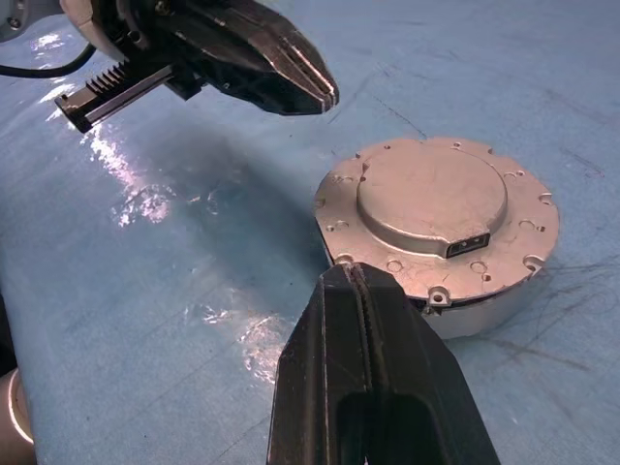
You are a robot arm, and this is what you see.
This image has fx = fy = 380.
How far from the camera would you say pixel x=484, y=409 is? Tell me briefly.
The range from the camera to pixel x=484, y=409 is 14.6 cm.

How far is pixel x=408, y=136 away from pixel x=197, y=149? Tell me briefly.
The direct distance between pixel x=408, y=136 and pixel x=197, y=149 works out to 14.9 cm.

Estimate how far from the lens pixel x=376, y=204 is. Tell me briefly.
Pixel x=376, y=204 lies at roughly 14.2 cm from the camera.

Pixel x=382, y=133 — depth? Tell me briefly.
From the viewpoint of this photo, pixel x=382, y=133 is 25.8 cm away.

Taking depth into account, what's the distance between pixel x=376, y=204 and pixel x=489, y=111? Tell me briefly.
The estimated distance from pixel x=489, y=111 to pixel x=376, y=204 is 16.5 cm.

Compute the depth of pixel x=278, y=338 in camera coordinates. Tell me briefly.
Along the camera's viewing axis, pixel x=278, y=338 is 17.7 cm out.

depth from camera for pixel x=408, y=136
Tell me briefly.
In this image, the depth of pixel x=408, y=136 is roughly 25.2 cm.

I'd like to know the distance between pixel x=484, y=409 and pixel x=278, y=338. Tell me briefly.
Straight-line distance, pixel x=484, y=409 to pixel x=278, y=338: 8.9 cm.

